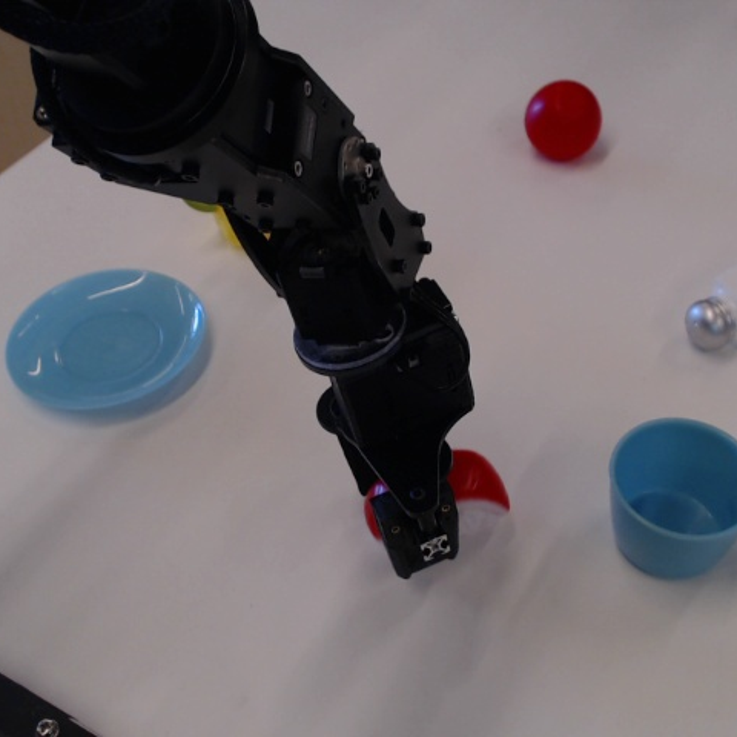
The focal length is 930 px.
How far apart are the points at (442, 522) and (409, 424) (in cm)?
3.9
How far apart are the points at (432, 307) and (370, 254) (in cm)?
4.8
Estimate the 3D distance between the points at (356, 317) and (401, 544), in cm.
9.4
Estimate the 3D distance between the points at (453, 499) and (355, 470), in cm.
7.1
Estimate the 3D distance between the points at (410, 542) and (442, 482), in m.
0.03
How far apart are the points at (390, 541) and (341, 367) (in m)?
0.07
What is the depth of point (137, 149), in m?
0.20
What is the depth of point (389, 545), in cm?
34.3
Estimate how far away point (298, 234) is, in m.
0.30
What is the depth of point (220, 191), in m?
0.24
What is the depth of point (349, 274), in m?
0.28
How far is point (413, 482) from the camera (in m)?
0.32
